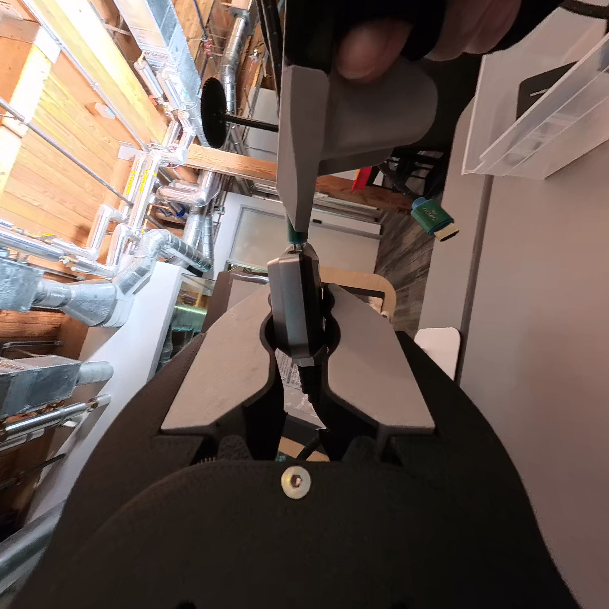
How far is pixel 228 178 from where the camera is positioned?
4.255 m

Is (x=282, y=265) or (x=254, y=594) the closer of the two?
(x=254, y=594)

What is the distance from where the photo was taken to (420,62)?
798mm

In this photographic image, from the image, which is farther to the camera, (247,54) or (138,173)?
(247,54)

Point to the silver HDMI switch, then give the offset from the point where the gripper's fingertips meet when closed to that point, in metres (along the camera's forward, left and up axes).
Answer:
(290, 306), offset (-0.051, 0.005, -0.010)

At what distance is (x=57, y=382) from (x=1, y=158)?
1612 mm

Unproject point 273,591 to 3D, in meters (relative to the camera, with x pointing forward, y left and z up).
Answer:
(0.038, 0.005, -0.043)

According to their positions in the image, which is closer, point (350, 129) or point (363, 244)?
point (350, 129)

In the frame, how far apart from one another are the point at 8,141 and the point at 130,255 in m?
1.261

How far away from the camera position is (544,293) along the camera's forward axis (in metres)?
0.299

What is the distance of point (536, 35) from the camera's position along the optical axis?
34.1cm

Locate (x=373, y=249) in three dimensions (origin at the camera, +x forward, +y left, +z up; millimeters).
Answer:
(4307, -1168, 933)

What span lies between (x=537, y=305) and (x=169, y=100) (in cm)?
349.9

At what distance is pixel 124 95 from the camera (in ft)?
7.212

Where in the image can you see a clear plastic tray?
(543, 115)

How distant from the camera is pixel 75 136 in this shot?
2.401m

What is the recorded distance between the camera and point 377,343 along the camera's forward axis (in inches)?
3.48

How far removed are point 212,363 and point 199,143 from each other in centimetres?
417.9

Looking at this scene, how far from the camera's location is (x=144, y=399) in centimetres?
7.0
